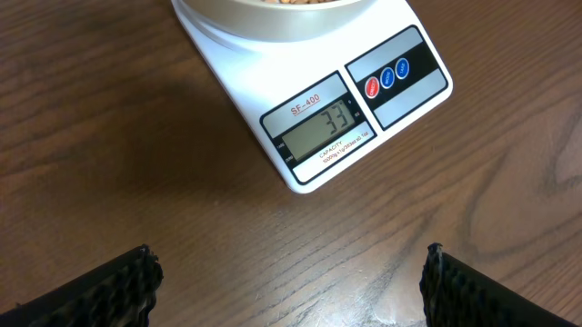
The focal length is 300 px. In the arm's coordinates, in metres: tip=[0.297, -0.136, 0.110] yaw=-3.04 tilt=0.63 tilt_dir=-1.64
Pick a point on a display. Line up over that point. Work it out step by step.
Display: pixel (324, 126)
Where the gripper would land: (271, 238)
Offset right in the image: about 0.034 m
Offset up in the image: about 0.077 m
Image right, in the arm's axes = (cos(yaw), sin(yaw)) = (cos(-3.04), sin(-3.04)) = (-0.995, -0.101)
Image up, in the arm's axes = (-sin(yaw), cos(yaw)) = (0.101, -0.995)
Move = offset right * image right + offset up * image up = 0.034 * (-0.995, -0.101) + 0.077 * (0.101, -0.995) = (-0.026, -0.080) m
New position = tip + move = (0.297, -0.136) + (-0.026, -0.080) = (0.271, -0.216) m
Distance to move = sqrt((-0.026)^2 + (-0.080)^2) = 0.084 m
Lined up to begin with (within 0.02 m)? 0.084 >= 0.02, so no
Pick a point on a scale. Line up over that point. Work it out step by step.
Scale: pixel (330, 91)
Where the gripper would land: (271, 238)
Offset right in the image: about 0.038 m
Offset up in the image: about 0.102 m
Image right, in the arm's axes = (cos(yaw), sin(yaw)) = (cos(-3.04), sin(-3.04)) = (-0.995, -0.101)
Image up, in the arm's axes = (-sin(yaw), cos(yaw)) = (0.101, -0.995)
Move = offset right * image right + offset up * image up = 0.038 * (-0.995, -0.101) + 0.102 * (0.101, -0.995) = (-0.028, -0.105) m
New position = tip + move = (0.297, -0.136) + (-0.028, -0.105) = (0.269, -0.241) m
Distance to move = sqrt((-0.028)^2 + (-0.105)^2) = 0.109 m
Lined up to begin with (within 0.02 m)? 0.109 >= 0.02, so no
